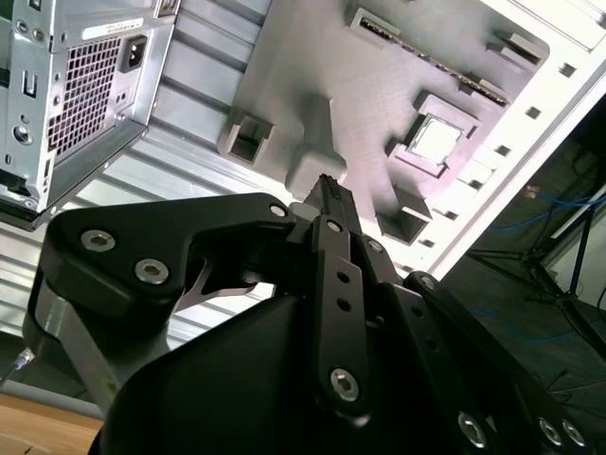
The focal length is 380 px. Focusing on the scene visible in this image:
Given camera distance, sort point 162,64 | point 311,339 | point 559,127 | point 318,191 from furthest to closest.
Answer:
point 559,127
point 162,64
point 318,191
point 311,339

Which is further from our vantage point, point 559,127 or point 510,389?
point 559,127

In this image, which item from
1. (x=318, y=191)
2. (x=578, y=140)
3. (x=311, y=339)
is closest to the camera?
(x=311, y=339)

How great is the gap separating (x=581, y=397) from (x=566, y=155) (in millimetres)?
1448

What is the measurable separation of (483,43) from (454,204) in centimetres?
15.3

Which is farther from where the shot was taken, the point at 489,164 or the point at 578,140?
the point at 578,140

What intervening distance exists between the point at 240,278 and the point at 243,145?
23.0 centimetres

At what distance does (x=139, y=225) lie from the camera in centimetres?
8.6

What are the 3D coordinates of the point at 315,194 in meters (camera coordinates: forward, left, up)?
(0.163, -0.006, 0.013)

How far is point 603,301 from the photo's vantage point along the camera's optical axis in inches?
54.91

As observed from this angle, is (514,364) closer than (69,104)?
Yes

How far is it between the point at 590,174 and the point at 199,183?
1.401 m

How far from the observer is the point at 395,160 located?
34.3 centimetres

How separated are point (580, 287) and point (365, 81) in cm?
146.6

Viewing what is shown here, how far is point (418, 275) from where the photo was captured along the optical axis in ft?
0.415

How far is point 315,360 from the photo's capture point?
6.9 cm

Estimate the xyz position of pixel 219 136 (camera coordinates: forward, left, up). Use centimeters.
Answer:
(35.4, 7.8, 8.2)

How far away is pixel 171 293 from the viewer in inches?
2.92

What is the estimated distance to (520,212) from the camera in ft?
4.453

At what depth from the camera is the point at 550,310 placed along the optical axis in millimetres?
1593

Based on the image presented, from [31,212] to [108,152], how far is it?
9.2cm

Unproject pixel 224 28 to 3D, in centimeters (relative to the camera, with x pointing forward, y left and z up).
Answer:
(30.5, 6.3, 16.0)

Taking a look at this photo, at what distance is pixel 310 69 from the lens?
31.4 centimetres
